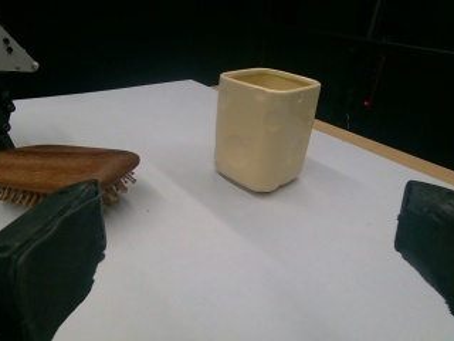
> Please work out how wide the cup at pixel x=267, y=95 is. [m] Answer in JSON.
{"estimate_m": 0.095}
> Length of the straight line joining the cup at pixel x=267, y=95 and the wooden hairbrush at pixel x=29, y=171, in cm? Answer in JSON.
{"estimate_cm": 20.9}
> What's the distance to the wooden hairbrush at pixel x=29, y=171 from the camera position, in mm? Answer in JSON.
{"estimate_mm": 253}
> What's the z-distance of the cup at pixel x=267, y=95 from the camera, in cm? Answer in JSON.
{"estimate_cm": 26.4}
